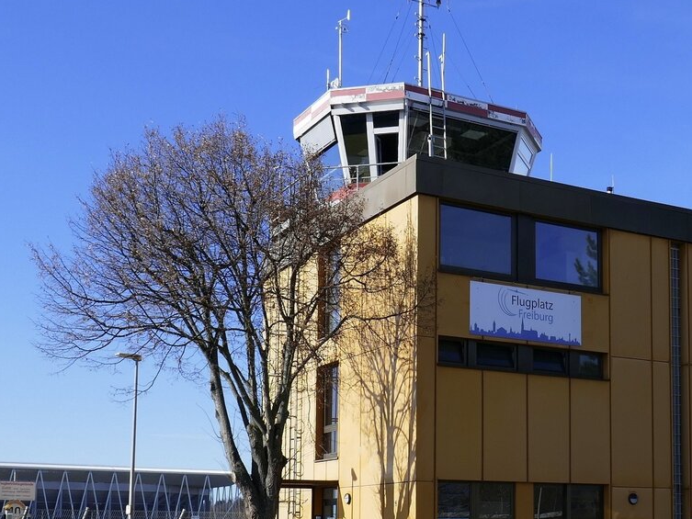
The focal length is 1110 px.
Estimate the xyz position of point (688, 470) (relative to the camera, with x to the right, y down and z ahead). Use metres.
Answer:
(8.92, 5.50, 28.55)

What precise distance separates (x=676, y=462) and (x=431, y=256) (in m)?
9.05

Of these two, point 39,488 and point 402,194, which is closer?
point 402,194

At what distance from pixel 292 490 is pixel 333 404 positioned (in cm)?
321

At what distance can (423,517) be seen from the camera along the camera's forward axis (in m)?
24.1

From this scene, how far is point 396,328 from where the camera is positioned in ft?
83.3

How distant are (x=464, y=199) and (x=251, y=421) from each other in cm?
712

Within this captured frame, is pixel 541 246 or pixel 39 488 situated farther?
pixel 39 488

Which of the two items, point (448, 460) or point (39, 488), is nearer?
point (448, 460)

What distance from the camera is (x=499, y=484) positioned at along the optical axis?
84.1 feet

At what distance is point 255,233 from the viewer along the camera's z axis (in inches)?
967

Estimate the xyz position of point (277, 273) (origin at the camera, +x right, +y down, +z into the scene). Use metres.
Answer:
(-1.51, 0.31, 24.78)

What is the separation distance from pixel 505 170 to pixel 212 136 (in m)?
9.60

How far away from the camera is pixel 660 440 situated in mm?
28146

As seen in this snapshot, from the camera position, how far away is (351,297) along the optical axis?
26.1 m

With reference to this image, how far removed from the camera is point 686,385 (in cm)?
2897

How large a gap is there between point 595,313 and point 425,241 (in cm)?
525

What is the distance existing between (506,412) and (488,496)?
199 centimetres

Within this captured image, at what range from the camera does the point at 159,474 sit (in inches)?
2944

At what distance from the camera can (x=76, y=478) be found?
71.3 metres

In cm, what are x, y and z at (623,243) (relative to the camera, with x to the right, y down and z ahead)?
(713, -40, 2840)
